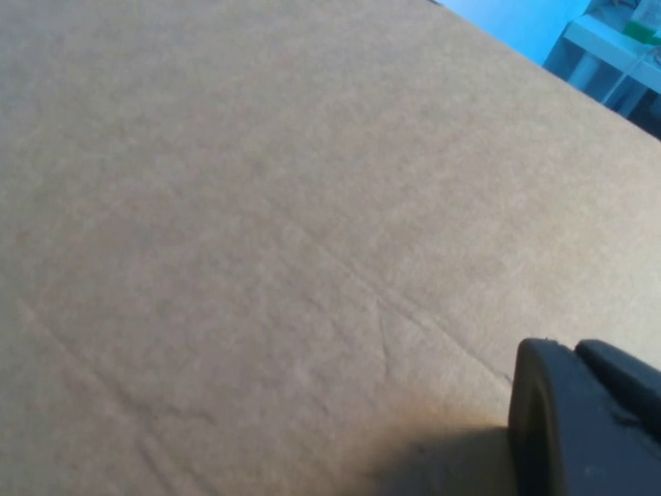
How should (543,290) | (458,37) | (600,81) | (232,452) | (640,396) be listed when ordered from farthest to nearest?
(600,81) → (458,37) → (543,290) → (232,452) → (640,396)

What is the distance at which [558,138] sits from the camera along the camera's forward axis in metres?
0.232

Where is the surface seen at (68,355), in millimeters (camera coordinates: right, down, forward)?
(-55, 21, 135)

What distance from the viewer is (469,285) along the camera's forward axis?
175 mm

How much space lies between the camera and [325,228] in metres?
0.176

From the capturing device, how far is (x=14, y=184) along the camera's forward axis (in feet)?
0.530

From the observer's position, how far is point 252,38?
0.227m

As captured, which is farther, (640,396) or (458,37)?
(458,37)

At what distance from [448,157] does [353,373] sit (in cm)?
9.3

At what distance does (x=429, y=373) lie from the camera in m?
0.154

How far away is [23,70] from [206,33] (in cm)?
6.3

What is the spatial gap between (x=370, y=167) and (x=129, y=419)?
4.19 inches

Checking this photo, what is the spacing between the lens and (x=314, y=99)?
0.213 meters

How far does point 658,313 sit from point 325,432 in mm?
110

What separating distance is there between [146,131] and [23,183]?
0.124 ft

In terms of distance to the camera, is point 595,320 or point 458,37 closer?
point 595,320

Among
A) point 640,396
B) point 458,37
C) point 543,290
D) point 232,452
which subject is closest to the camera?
point 640,396

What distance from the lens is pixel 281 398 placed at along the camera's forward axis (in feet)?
0.462

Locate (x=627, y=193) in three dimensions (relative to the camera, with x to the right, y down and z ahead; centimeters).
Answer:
(10.6, -2.2, 22.1)

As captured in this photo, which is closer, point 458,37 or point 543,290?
point 543,290

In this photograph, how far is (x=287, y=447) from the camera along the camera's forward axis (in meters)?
0.134

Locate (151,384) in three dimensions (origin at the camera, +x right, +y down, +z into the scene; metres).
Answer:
(-0.037, 0.028, 0.135)
